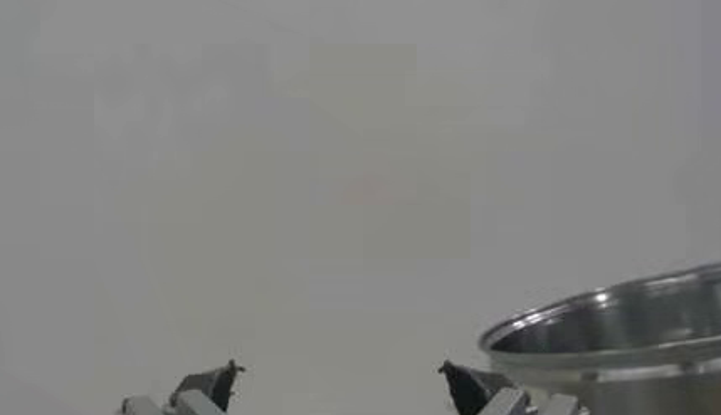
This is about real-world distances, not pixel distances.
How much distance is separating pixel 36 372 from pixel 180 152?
309mm

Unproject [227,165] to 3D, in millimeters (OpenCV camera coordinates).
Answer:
(-155, -48, 638)

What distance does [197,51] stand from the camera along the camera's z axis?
630 mm

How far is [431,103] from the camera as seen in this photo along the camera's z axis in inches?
26.79

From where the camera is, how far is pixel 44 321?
0.603 meters

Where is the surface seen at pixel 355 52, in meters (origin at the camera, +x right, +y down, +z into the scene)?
(-0.008, -0.180, 0.664)

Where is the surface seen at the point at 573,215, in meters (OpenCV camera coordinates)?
(0.264, 0.012, 0.713)

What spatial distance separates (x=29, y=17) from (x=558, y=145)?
64.0cm

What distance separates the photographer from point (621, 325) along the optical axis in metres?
0.521

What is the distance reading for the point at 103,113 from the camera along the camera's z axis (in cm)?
61.3

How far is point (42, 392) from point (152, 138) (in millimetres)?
324

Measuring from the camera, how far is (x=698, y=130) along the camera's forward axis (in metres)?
0.747

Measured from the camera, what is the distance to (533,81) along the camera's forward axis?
71.2 centimetres

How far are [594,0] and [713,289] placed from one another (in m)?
0.386

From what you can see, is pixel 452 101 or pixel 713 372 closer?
pixel 713 372

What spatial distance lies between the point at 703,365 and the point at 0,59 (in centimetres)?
69.5

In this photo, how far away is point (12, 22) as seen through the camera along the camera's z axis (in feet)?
1.951

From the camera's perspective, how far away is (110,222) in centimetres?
61.5

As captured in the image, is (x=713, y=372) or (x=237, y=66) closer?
(x=713, y=372)

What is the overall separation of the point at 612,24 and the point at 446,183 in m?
0.291
